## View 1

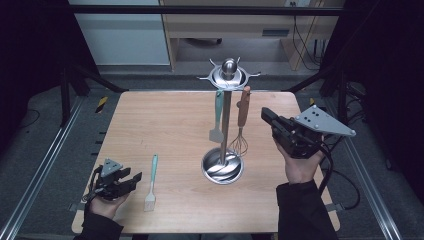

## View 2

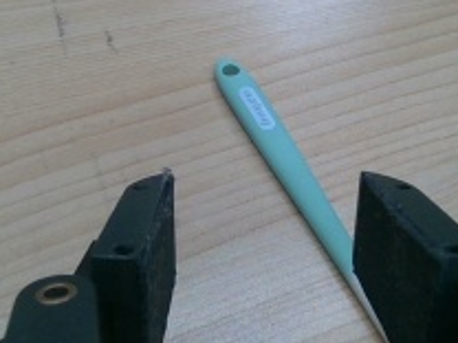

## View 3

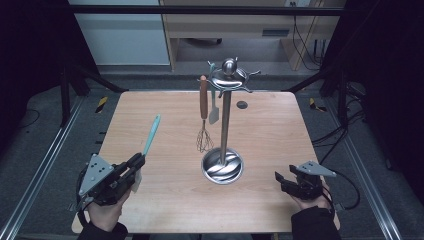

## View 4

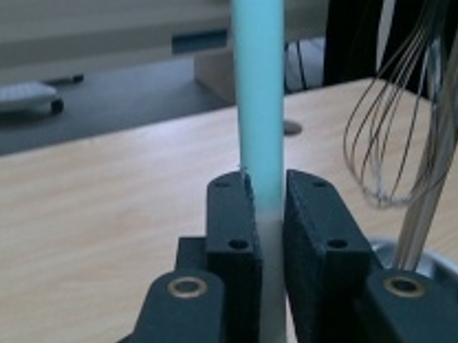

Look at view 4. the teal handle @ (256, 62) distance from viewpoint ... 3.8 inches
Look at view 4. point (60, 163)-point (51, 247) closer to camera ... Point (51, 247)
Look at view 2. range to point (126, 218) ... 3.2 inches
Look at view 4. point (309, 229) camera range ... 3.4 inches
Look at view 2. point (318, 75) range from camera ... 8.7 inches
